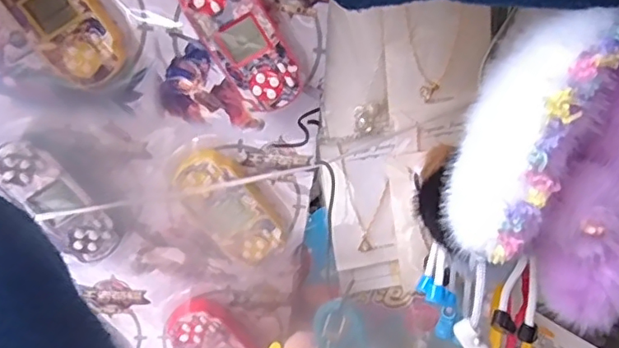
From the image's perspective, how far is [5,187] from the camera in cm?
34.2

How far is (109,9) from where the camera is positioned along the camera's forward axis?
326mm

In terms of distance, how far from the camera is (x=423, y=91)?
1.179ft

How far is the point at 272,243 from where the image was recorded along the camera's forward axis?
372 millimetres

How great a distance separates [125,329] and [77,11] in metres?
0.221

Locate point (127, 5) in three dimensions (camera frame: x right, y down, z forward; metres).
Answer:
(-0.103, -0.096, 0.325)

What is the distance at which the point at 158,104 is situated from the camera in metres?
0.348

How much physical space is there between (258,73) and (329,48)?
0.160 feet

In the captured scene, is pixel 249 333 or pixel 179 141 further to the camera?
pixel 249 333

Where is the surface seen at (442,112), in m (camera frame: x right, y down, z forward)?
(0.090, -0.041, 0.367)

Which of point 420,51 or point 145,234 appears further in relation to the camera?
point 145,234

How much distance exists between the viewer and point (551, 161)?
218mm

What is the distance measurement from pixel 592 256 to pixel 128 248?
0.288 m

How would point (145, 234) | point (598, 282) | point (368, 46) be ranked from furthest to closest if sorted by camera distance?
point (145, 234)
point (368, 46)
point (598, 282)

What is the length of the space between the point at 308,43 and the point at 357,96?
4.7 cm

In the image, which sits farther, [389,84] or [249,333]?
[249,333]

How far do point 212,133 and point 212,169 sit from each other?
0.025 m

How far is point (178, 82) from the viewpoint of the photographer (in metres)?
0.343

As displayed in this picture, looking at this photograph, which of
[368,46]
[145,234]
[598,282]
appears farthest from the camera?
[145,234]

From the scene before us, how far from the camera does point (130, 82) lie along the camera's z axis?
0.342 m

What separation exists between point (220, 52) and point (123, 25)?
0.061 m

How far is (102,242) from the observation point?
36.0cm

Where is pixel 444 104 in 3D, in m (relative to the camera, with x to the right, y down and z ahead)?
(0.091, -0.046, 0.365)
